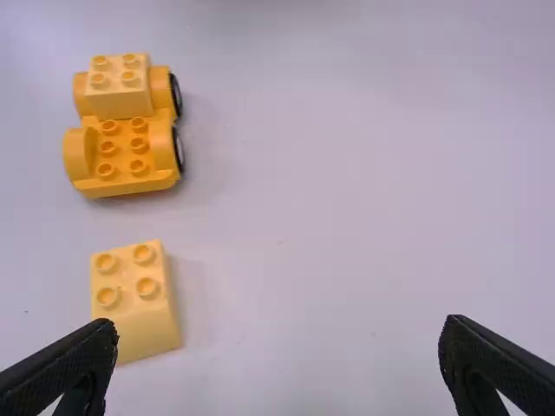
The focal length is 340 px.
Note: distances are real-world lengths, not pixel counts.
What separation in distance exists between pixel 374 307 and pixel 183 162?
135 mm

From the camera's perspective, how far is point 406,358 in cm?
15.8

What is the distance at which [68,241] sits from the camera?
179 mm

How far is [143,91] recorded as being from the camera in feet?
0.62

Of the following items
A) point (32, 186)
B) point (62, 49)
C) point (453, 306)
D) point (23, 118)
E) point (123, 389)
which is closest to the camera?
point (123, 389)

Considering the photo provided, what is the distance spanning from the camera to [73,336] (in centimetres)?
8.0

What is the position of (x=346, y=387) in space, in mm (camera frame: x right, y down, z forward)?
(30, 78, 150)

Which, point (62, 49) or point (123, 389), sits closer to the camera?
point (123, 389)

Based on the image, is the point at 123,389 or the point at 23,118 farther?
the point at 23,118

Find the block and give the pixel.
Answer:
[134, 299]

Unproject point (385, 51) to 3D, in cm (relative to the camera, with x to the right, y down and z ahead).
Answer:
(8.9, -13.4, 28.2)

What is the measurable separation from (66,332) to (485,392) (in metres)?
0.17

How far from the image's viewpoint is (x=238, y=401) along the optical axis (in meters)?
0.14

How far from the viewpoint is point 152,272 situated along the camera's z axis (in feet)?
0.50

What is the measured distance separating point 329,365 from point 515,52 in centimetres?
30.9

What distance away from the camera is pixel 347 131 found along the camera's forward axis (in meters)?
0.23

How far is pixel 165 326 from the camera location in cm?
14.5

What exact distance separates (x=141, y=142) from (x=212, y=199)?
5.0 cm
